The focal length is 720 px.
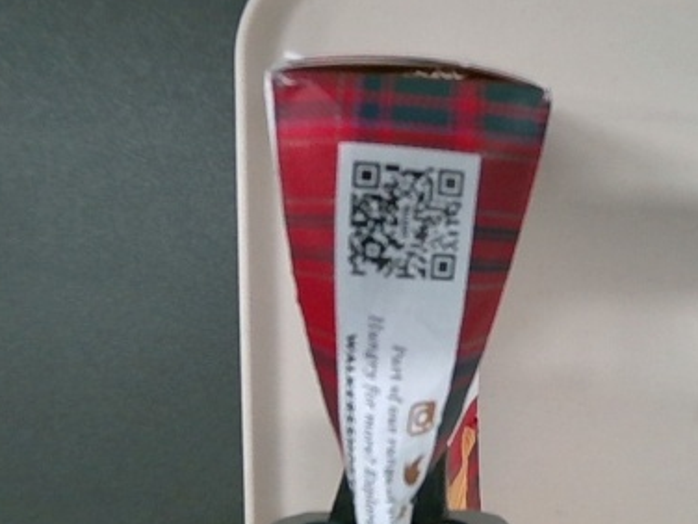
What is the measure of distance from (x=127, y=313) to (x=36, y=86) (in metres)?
0.073

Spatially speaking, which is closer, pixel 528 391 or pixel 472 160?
pixel 472 160

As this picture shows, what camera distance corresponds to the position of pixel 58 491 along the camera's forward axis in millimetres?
249

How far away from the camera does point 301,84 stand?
0.103m

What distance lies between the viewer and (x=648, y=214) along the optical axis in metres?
0.217

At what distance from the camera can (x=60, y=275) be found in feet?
0.777

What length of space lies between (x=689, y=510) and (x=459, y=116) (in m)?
0.194

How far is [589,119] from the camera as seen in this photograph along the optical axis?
8.42 inches

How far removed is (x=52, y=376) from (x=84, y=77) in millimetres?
94

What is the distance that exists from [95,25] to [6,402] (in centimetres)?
12.1

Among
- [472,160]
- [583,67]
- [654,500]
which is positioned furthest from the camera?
[654,500]

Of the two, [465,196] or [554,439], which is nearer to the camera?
[465,196]

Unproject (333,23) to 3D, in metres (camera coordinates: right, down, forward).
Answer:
(-0.004, -0.072, 0.216)

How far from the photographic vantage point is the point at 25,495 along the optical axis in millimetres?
250

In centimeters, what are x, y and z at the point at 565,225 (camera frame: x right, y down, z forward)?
(6.8, -1.1, 22.0)

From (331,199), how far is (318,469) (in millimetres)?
154

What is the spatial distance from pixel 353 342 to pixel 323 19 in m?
0.138

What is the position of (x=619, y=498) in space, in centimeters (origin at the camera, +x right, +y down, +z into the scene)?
(9.0, 7.9, 23.2)

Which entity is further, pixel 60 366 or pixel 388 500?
pixel 60 366

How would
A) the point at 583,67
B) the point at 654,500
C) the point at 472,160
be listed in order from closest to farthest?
1. the point at 472,160
2. the point at 583,67
3. the point at 654,500

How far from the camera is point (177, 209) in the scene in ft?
0.756

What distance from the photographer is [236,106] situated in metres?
0.224

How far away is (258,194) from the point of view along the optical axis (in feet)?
0.738
